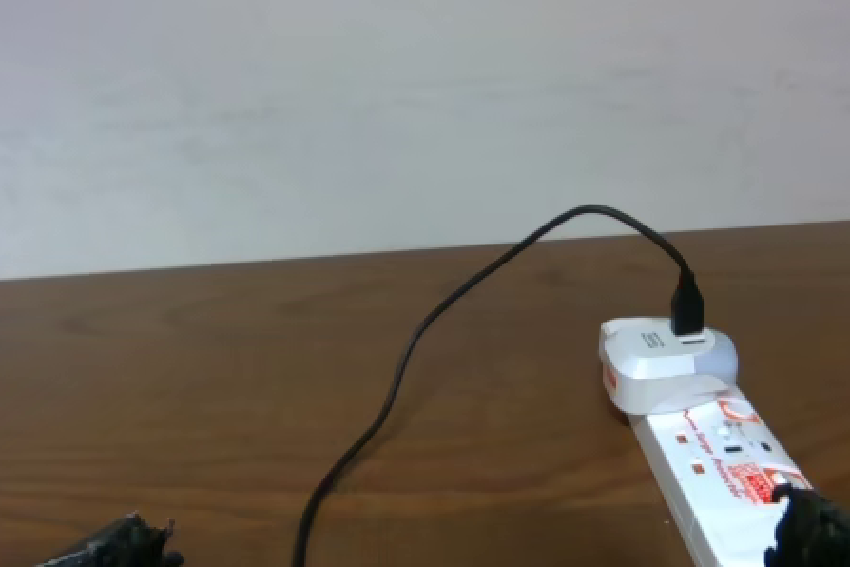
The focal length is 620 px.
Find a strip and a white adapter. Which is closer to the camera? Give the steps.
Strip: pixel (712, 474), depth ≈ 29.8 cm
White adapter: pixel (664, 352), depth ≈ 33.0 cm
Depths: 29.8 < 33.0
Closer to the camera: strip
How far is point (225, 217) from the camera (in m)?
0.601
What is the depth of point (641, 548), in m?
0.293
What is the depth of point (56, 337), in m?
0.521
